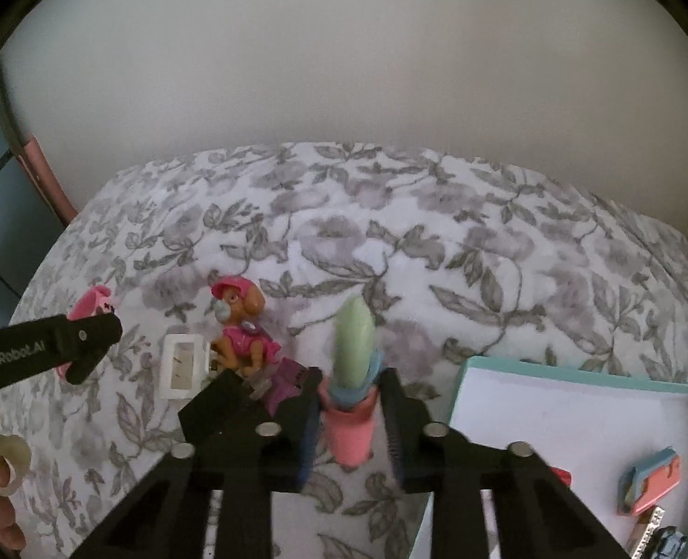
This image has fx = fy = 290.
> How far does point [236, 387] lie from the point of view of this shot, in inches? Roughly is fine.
~6 in.
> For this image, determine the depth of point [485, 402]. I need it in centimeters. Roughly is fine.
~15 cm.
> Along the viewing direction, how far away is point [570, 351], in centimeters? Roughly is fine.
~16 cm.
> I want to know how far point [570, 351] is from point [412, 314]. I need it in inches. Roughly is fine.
~5 in.
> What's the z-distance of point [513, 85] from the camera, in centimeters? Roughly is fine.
~26 cm.
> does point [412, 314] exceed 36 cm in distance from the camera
No.
